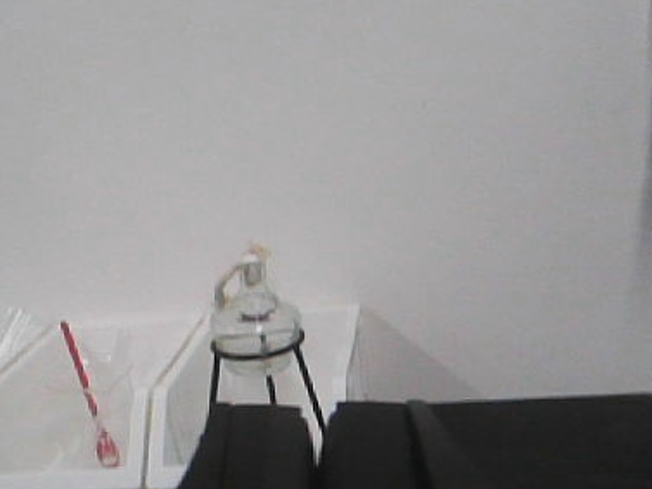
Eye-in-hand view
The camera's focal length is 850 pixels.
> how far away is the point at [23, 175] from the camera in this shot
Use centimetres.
83.8 centimetres
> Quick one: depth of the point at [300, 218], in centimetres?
84.2 centimetres
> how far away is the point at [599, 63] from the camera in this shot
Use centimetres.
79.8 centimetres
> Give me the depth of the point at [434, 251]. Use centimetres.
84.9 centimetres
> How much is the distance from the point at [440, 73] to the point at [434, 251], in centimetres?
17.3 centimetres
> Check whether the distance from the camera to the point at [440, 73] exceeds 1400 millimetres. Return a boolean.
false
